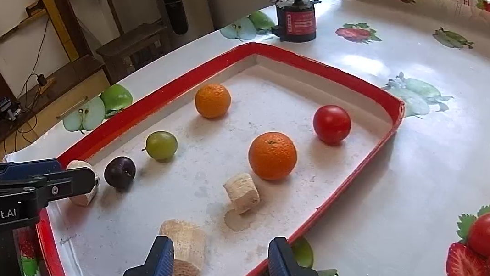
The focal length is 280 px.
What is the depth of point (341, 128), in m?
0.210
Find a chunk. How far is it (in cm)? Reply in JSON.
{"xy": [189, 239], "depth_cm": 17.1}
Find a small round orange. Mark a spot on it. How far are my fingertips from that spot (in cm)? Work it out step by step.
Where the fingertips would meet: pixel (221, 249), depth ≈ 12.9 cm
Small round orange: pixel (274, 156), depth ≈ 19.5 cm
Ahead = object depth − fingertip depth = 19.5 − 12.9 = 6.6 cm
Right of the fingertips ≈ 3.7 cm
Down from the fingertips ≈ -4.7 cm
Distance = √(ahead² + right² + down²) = √(6.6² + 3.7² + (-4.7)²) = 8.9 cm
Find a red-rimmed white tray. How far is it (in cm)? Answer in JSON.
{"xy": [276, 87], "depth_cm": 29.5}
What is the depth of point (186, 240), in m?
0.169
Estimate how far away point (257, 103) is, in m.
0.283
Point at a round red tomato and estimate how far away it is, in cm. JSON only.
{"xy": [332, 123], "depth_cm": 21.1}
